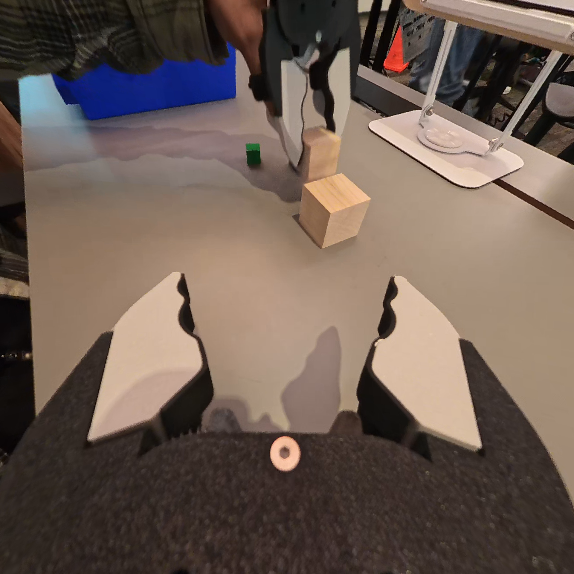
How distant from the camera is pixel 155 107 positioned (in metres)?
0.434

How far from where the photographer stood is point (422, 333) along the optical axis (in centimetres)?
8.5

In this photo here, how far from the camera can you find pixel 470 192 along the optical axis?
34.6 centimetres

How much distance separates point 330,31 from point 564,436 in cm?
37.4

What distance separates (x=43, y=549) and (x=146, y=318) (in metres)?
0.059

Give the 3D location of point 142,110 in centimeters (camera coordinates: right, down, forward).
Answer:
(-25.7, -31.3, 42.7)

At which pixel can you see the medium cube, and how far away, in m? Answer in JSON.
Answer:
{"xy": [321, 155], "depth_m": 0.264}

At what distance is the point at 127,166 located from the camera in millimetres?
339

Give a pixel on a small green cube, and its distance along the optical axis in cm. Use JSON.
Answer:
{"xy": [253, 153], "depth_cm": 34.5}

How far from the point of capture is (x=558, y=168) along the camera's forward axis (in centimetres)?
39.4

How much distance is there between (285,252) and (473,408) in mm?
221

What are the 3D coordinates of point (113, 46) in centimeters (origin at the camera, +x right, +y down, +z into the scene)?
(-17.2, -23.8, 23.9)

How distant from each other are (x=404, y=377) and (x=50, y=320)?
27.6 centimetres

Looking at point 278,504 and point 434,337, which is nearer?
point 278,504

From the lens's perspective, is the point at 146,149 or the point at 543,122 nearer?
the point at 146,149

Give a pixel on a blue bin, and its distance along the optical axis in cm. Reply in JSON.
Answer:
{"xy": [149, 90], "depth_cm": 40.9}

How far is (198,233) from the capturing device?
27.4 cm

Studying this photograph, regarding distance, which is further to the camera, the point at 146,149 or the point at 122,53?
the point at 146,149

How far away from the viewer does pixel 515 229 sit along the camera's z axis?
306mm

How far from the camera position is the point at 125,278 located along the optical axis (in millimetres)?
236
